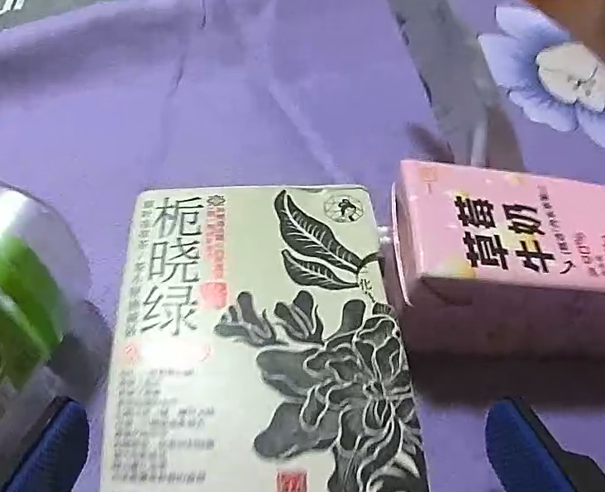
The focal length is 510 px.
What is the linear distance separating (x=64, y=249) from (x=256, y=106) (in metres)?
0.128

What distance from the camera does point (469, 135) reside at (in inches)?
7.32

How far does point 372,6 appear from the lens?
0.960 ft

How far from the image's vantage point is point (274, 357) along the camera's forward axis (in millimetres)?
116

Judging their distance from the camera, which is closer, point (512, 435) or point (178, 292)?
point (512, 435)

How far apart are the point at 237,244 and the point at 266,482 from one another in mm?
65

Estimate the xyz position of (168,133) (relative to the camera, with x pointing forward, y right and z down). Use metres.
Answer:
(0.216, -0.059, -0.050)

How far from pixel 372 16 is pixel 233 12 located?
84mm

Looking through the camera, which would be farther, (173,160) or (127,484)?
(173,160)

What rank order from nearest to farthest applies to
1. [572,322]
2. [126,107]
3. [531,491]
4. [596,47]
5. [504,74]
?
[531,491], [572,322], [126,107], [504,74], [596,47]

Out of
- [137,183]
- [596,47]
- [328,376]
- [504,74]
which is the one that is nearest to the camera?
[328,376]

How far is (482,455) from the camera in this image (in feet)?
0.437

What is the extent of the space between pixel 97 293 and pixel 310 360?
0.084m

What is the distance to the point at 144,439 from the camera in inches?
3.94

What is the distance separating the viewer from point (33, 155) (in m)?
0.203

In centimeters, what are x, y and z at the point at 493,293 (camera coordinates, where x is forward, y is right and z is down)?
(12.8, 5.1, 1.2)

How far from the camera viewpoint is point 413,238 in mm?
135

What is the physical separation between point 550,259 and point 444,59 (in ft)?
0.310

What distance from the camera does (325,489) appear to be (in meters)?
0.096

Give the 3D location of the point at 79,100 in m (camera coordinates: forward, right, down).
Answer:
(0.229, -0.110, -0.074)

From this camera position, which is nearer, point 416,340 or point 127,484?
point 127,484

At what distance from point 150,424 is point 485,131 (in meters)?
0.150

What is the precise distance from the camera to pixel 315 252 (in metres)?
0.138
